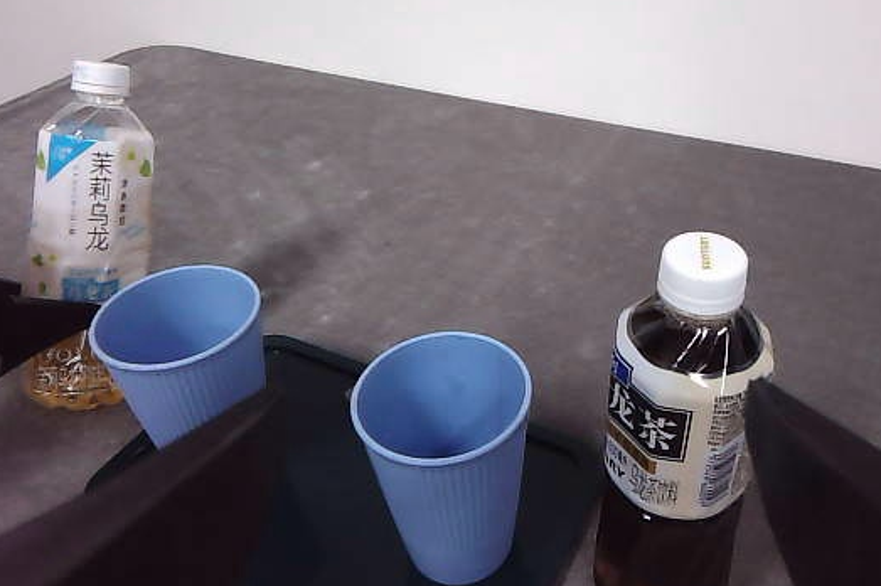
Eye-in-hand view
Want to know: the bottle @ (691, 346) or the tray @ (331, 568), nearer the gripper tips? Answer in a sentence. Answer: I'd say the bottle.
